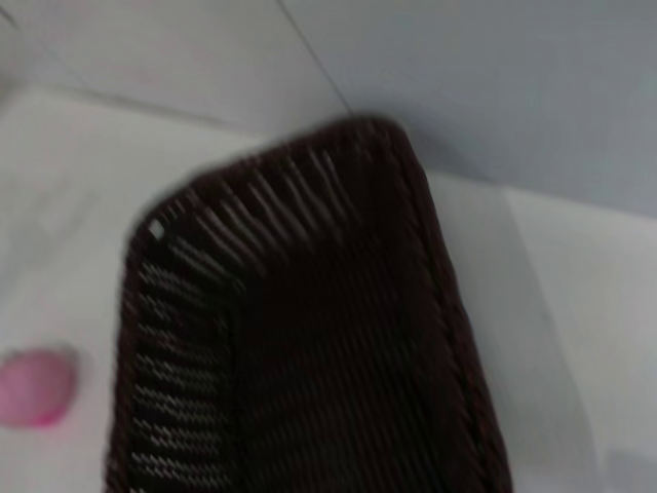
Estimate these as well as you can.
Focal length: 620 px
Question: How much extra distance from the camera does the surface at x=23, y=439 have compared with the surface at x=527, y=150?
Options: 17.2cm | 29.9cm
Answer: 17.2cm

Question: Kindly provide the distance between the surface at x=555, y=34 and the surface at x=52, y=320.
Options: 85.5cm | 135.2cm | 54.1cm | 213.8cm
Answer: 54.1cm

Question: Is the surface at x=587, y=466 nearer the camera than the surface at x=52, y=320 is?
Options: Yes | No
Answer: Yes

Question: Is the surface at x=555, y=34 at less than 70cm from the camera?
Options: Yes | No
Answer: Yes

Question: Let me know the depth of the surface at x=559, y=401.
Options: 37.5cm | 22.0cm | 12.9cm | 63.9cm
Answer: 37.5cm

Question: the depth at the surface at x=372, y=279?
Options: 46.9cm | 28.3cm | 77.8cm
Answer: 46.9cm

